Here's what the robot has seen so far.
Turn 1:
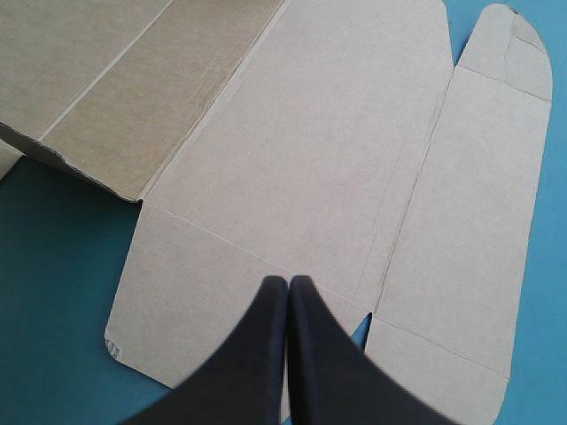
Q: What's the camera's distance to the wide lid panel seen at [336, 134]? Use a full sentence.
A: In camera coordinates, the wide lid panel seen at [336, 134] has a depth of 380 mm.
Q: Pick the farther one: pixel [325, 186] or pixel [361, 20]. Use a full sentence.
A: Ranking pixel [325, 186] and pixel [361, 20] by depth, the farther comes out as pixel [361, 20].
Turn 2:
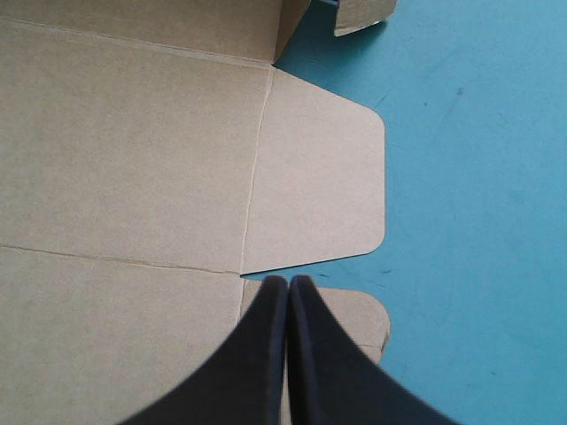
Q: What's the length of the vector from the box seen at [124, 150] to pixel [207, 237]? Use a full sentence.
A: The direct distance between the box seen at [124, 150] and pixel [207, 237] works out to 89 mm.
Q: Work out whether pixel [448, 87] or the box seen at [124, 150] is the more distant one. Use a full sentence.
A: Comparing how far pixel [448, 87] and the box seen at [124, 150] are from the camera, the farther is pixel [448, 87].
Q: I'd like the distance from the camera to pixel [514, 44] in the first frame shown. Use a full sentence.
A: Relative to the camera, pixel [514, 44] in the first frame shown sits at a depth of 467 mm.
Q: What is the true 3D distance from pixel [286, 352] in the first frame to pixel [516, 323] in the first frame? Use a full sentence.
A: The vector from pixel [286, 352] in the first frame to pixel [516, 323] in the first frame has a length of 283 mm.
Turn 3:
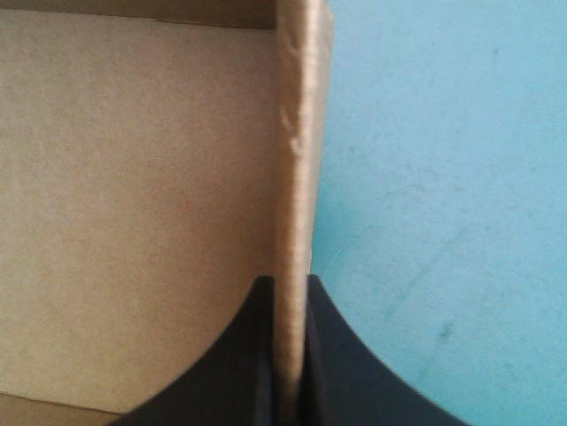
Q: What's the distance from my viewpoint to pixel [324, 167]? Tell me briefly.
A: Pixel [324, 167] lies at roughly 220 mm from the camera.
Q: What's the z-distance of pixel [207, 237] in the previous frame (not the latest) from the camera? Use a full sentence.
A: The camera sees pixel [207, 237] in the previous frame (not the latest) at a depth of 294 mm.
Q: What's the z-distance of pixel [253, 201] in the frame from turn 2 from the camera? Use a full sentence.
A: The camera is separated from pixel [253, 201] in the frame from turn 2 by 309 mm.
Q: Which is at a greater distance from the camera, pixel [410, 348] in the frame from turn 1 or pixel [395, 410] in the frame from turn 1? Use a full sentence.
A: When pixel [410, 348] in the frame from turn 1 and pixel [395, 410] in the frame from turn 1 are compared by camera distance, the farther is pixel [410, 348] in the frame from turn 1.
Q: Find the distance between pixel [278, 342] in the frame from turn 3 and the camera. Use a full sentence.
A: Looking through the camera, pixel [278, 342] in the frame from turn 3 is about 87 mm away.
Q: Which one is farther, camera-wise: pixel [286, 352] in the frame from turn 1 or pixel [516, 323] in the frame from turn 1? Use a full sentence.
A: Depth comparison of pixel [286, 352] in the frame from turn 1 and pixel [516, 323] in the frame from turn 1: the farther is pixel [516, 323] in the frame from turn 1.
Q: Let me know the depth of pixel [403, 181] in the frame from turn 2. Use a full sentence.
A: The camera sees pixel [403, 181] in the frame from turn 2 at a depth of 333 mm.
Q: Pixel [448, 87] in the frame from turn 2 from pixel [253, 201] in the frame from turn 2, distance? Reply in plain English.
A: Straight-line distance, pixel [448, 87] in the frame from turn 2 to pixel [253, 201] in the frame from turn 2: 205 mm.
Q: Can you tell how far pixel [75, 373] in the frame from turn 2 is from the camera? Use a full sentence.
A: Pixel [75, 373] in the frame from turn 2 appears at a camera distance of 249 mm.
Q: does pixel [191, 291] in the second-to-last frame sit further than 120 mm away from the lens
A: yes
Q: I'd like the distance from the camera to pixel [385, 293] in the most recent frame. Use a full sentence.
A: The distance from the camera to pixel [385, 293] in the most recent frame is 229 mm.
